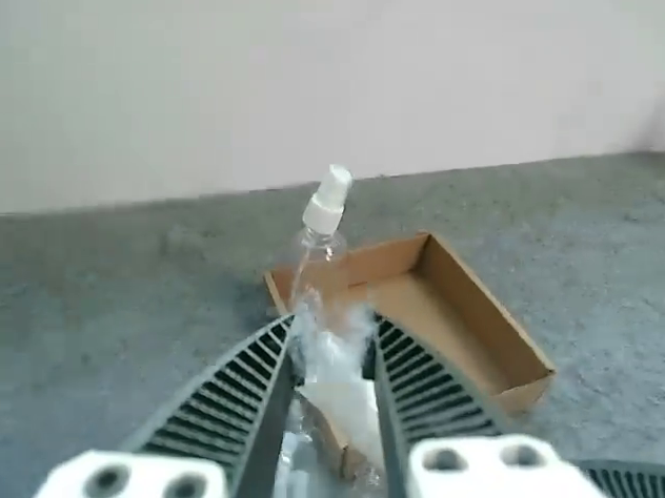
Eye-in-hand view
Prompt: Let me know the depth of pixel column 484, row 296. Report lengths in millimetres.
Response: 355 millimetres or so.

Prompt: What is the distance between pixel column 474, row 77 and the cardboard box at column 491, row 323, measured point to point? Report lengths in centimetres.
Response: Roughly 27.7 centimetres in a straight line.

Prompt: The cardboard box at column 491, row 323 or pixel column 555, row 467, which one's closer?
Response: Pixel column 555, row 467 is closest.

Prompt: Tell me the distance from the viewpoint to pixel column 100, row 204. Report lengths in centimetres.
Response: Looks like 47.9 centimetres.

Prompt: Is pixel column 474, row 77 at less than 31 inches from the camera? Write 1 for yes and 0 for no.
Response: 1

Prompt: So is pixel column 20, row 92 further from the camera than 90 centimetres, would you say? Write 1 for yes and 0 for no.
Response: 0

